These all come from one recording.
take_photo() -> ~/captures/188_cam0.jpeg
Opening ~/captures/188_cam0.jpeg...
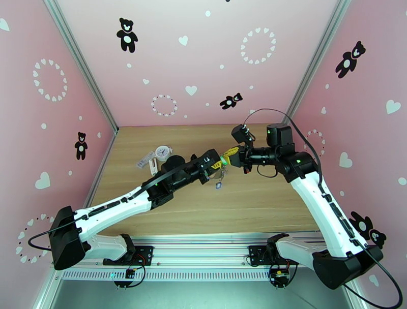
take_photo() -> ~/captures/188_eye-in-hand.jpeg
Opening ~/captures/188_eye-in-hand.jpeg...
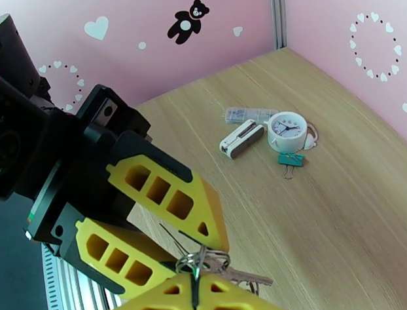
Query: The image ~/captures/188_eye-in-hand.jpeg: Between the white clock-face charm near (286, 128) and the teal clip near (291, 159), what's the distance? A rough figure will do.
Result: 7 centimetres
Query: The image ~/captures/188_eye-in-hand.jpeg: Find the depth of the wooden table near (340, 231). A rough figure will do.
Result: 43 centimetres
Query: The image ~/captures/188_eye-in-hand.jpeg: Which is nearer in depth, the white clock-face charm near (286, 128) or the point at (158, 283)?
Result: the point at (158, 283)
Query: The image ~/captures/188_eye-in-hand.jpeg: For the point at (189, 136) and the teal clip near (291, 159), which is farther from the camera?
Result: the point at (189, 136)
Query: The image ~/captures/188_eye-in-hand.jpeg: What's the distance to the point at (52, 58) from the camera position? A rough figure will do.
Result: 64 centimetres
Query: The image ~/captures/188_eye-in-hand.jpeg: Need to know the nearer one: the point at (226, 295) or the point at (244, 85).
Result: the point at (226, 295)
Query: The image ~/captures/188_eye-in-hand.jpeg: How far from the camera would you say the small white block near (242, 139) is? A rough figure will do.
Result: 58 centimetres
